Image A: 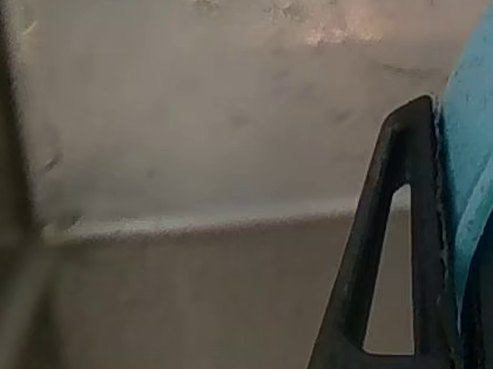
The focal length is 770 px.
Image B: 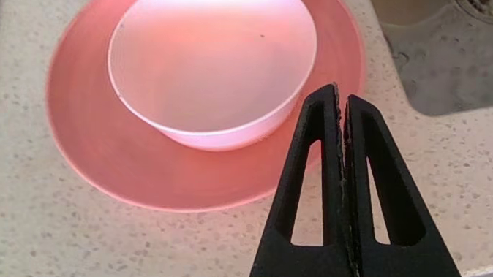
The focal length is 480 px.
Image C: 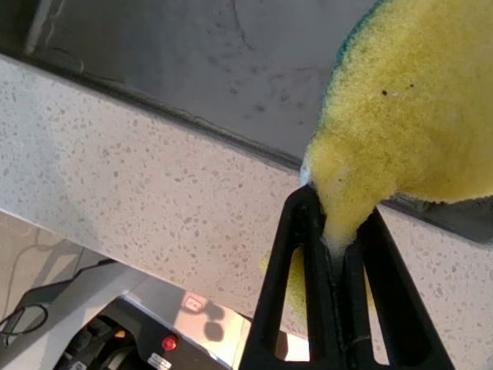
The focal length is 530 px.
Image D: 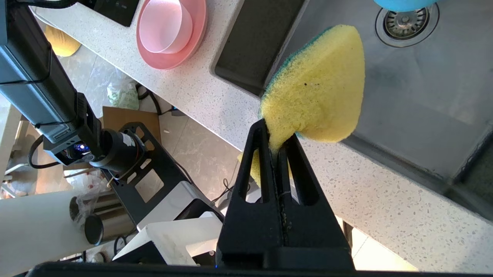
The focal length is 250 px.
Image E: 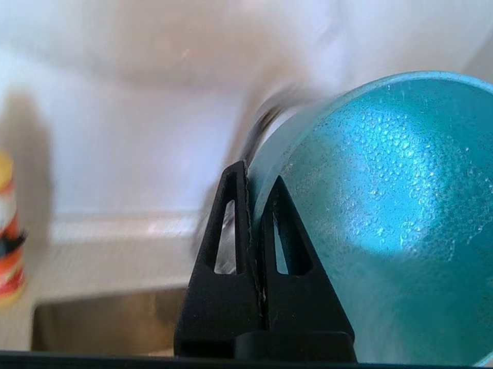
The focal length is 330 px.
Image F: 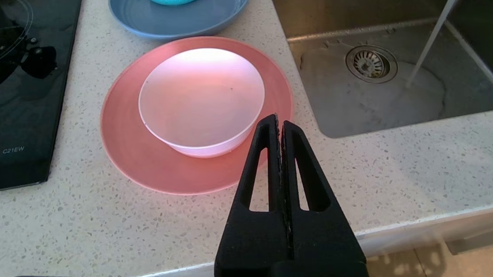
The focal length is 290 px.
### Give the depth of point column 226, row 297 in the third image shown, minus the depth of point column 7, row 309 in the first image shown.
-7 centimeters

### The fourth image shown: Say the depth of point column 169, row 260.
27 centimeters

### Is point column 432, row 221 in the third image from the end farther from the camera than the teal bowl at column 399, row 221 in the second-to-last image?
yes

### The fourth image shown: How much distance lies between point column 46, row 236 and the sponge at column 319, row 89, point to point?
210 centimeters

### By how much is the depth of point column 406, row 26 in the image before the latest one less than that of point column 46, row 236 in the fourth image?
107 centimeters

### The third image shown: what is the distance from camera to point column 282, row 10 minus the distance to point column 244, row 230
23 centimeters

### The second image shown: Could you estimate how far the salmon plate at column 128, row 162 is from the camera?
30 centimeters

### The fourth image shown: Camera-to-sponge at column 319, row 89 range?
11 centimeters

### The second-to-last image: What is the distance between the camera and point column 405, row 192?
16 centimeters

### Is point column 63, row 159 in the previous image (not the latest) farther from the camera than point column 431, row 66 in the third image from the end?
no

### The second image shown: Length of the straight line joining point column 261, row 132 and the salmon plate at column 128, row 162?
8 centimeters

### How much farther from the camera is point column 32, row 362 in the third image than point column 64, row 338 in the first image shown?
64 centimeters

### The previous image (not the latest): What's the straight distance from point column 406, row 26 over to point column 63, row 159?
53 centimeters

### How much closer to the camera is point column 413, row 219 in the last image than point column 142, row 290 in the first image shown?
18 centimeters

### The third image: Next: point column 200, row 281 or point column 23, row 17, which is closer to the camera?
point column 200, row 281

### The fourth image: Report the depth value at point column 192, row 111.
53 centimeters

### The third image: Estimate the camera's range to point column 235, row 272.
35 centimeters

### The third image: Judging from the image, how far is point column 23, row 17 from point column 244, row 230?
39 centimeters

